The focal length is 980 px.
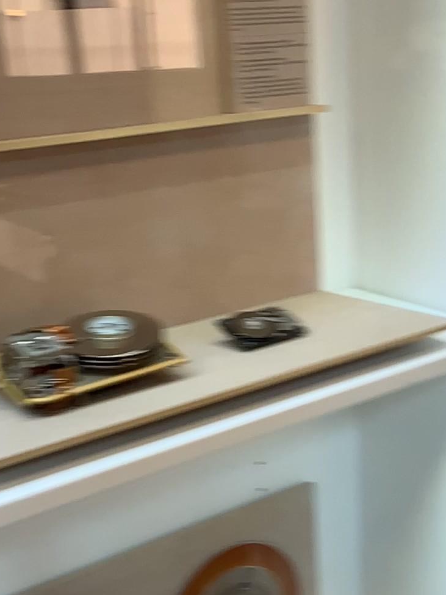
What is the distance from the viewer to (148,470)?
3.57 feet

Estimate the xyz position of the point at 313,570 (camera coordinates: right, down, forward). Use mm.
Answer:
(160, 481, 1702)

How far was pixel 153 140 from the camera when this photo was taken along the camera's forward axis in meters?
1.36

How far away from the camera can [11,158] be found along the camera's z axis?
1.25 meters

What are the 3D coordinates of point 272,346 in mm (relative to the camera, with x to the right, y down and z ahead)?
(65, 64, 1273)

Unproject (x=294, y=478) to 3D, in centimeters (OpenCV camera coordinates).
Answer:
(12, 31, 165)

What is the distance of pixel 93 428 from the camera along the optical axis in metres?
1.06

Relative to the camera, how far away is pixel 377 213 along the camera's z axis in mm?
1562

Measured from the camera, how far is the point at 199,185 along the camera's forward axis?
1409 millimetres

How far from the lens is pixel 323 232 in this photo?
60.4 inches

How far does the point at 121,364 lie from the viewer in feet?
3.81

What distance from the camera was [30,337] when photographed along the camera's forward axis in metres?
1.12
